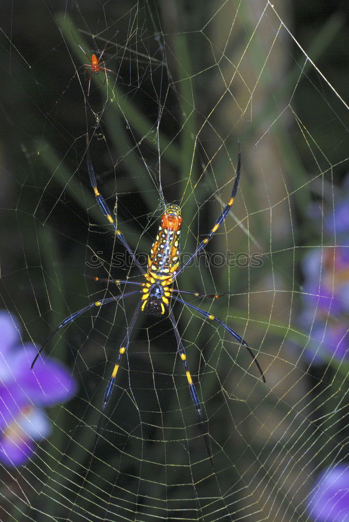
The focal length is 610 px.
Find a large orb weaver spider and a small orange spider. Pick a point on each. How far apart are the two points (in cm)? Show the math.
Large orb weaver spider: at (159, 292), depth ~ 20.7 cm
Small orange spider: at (96, 66), depth ~ 17.7 cm
Gap in the image plane ~ 6.9 cm
Depth gap = 20.7 - 17.7 = 3.0 cm
Total distance = sqrt(gap in the image plane**2 + depth gap**2) = sqrt(6.9**2 + 3.0**2) = 7.5 cm
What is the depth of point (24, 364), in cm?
21.0
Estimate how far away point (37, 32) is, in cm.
22.6
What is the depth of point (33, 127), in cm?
22.3
